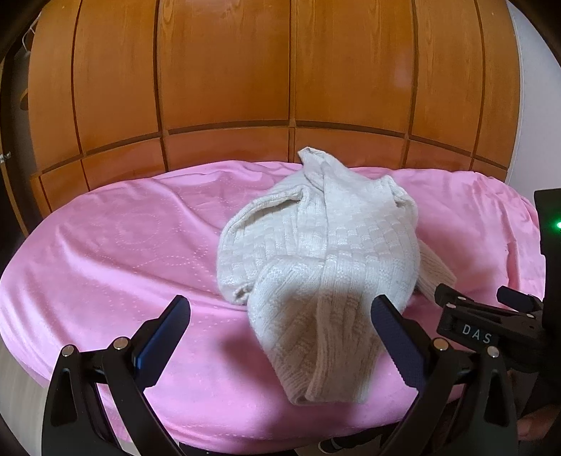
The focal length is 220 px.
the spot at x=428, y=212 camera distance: 0.389 m
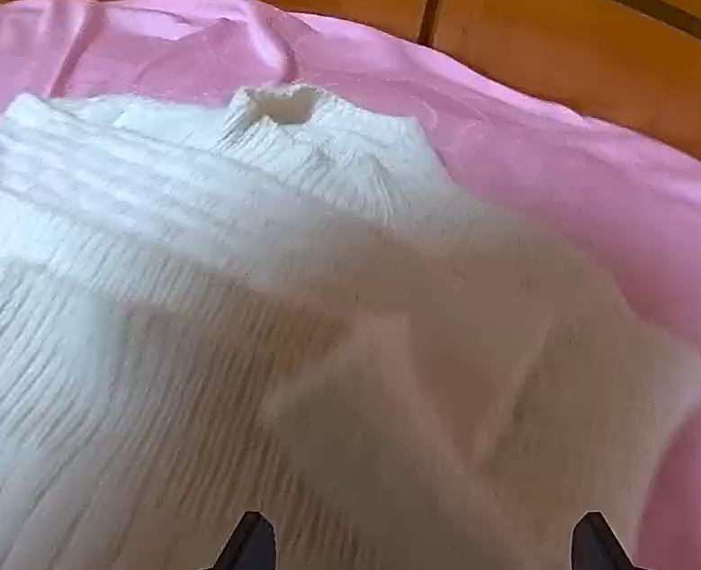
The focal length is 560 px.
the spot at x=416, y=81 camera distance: 0.499 m
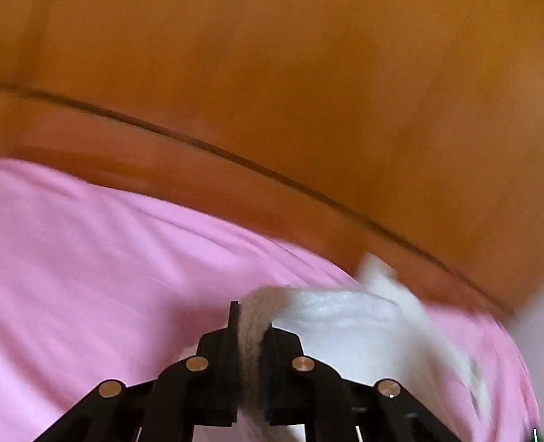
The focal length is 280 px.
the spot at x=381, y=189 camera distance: 0.526 m
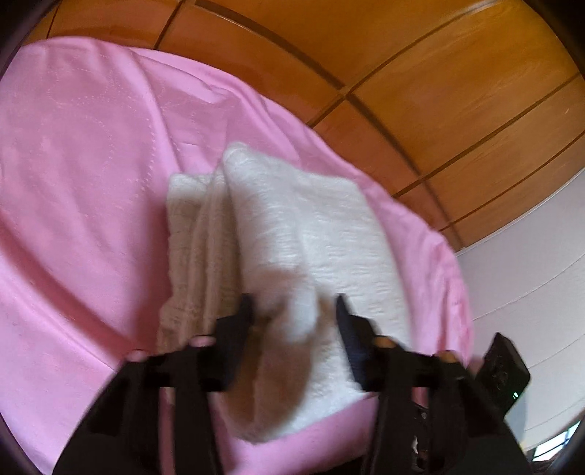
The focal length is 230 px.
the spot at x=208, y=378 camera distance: 0.062 m
